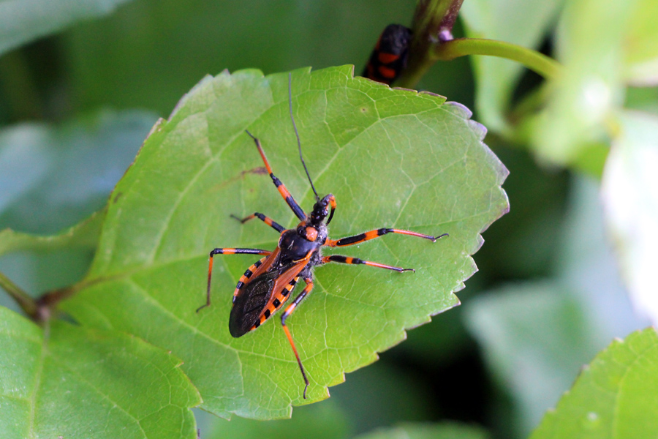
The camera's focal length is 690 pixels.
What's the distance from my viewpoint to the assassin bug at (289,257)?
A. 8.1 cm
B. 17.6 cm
A. 8.1 cm

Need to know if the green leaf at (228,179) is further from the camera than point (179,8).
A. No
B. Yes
A. No

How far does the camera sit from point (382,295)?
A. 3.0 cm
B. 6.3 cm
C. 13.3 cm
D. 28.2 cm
B. 6.3 cm

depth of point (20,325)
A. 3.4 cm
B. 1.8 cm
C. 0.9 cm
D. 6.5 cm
D. 6.5 cm

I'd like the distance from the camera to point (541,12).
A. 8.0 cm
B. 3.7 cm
A. 8.0 cm

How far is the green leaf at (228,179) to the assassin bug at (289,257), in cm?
1.6 cm

